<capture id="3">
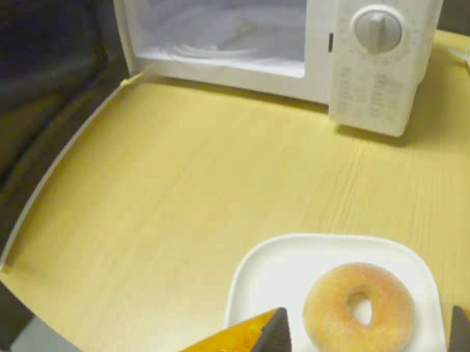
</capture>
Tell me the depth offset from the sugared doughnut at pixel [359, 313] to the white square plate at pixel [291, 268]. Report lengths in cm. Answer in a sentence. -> The white square plate at pixel [291, 268] is farther by 4.4 centimeters.
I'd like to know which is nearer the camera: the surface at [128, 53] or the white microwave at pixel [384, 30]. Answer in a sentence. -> The white microwave at pixel [384, 30] is closest.
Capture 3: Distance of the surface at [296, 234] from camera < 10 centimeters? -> No.
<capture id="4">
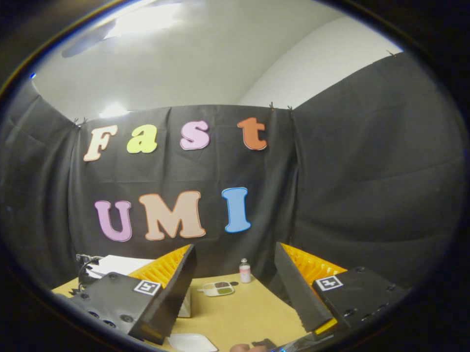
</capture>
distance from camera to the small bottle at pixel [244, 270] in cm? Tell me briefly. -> Roughly 72.9 centimeters from the viewpoint.
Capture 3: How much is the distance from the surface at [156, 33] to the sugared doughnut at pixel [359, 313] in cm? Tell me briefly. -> Approximately 46.5 centimeters.
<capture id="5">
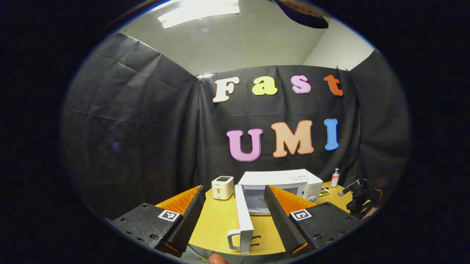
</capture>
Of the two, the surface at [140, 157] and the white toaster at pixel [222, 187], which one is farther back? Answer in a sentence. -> The more distant is the white toaster at pixel [222, 187].
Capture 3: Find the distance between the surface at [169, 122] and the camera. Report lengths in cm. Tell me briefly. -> 40.0 centimeters from the camera.
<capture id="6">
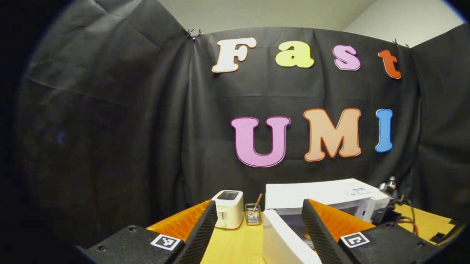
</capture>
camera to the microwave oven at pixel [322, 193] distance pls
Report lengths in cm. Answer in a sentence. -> That's 45.3 centimeters.
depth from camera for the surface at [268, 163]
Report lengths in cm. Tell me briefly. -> About 79.9 centimeters.
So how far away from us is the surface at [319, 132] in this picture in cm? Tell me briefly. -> Roughly 75.0 centimeters.
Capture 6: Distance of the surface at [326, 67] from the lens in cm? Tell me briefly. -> Approximately 77.8 centimeters.
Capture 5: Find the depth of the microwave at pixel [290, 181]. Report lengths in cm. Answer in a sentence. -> The camera is 46.3 centimeters from the microwave at pixel [290, 181].
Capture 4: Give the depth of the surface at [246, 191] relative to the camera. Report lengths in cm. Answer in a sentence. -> That's 101.2 centimeters.
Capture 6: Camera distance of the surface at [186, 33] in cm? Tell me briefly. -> Estimated at 92.5 centimeters.
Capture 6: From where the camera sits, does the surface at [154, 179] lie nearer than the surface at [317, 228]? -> No.
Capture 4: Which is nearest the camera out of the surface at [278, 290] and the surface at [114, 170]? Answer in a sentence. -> I'd say the surface at [114, 170].
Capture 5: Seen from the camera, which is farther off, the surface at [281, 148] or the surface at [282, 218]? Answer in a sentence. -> It's the surface at [281, 148].
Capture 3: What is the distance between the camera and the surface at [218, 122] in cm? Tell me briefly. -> About 38.3 centimeters from the camera.
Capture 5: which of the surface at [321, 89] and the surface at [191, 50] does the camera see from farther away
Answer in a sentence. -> The surface at [191, 50] sits farther back.
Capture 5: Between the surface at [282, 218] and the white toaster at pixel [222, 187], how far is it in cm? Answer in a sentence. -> That's roughly 70.7 centimeters.
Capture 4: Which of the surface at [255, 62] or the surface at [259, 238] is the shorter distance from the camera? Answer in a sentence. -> The surface at [259, 238] is closer.
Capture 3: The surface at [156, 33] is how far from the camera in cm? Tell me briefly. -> 44.5 centimeters, roughly.
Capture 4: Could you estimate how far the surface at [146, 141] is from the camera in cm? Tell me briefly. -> 91.3 centimeters.
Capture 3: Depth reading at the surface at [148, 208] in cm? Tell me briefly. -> Depth: 30.7 centimeters.
